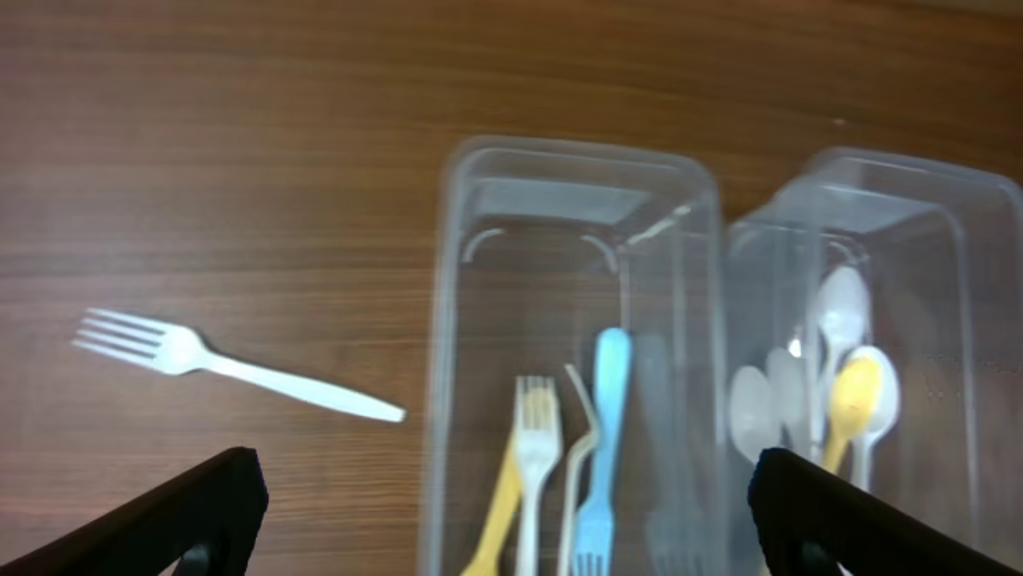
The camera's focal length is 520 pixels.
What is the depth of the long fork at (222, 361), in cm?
29.6
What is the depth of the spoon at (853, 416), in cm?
32.2
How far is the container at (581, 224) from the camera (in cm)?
34.5
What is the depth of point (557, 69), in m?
0.36
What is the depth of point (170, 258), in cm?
30.7
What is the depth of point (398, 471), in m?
0.31
